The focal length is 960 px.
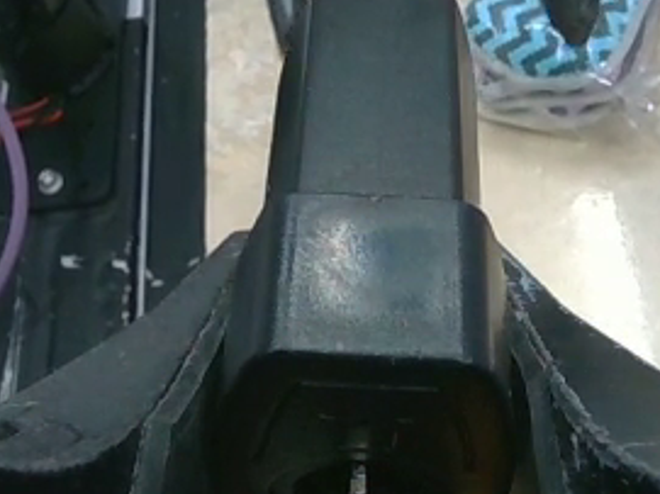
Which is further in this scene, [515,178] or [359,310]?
[515,178]

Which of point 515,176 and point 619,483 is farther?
point 515,176

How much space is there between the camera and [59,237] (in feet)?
1.770

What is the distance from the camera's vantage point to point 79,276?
52.7 centimetres

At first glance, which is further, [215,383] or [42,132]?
[42,132]

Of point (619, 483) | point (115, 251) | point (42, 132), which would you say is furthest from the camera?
point (42, 132)

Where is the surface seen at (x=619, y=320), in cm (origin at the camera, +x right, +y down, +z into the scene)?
(14.0, 3.5, 46.1)

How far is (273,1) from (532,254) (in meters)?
0.330

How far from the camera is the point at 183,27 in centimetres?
59.2

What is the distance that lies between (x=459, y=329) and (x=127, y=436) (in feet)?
0.091

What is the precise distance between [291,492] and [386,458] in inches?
0.47

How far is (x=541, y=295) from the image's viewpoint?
11.2 centimetres

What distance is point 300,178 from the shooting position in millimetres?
90

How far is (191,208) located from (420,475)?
0.456 m

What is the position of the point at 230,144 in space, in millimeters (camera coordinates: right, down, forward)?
(-57, -59, 549)

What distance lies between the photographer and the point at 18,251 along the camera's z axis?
0.536 metres

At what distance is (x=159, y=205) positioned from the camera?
21.36 inches

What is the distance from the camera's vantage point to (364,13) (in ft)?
0.334

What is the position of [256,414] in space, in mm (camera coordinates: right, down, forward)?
(-6, 14, 86)

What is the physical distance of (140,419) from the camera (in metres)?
0.079

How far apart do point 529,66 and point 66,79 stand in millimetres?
269

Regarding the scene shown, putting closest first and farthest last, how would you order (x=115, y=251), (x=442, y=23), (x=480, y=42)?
(x=442, y=23), (x=480, y=42), (x=115, y=251)

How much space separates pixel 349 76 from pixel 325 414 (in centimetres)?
3.4
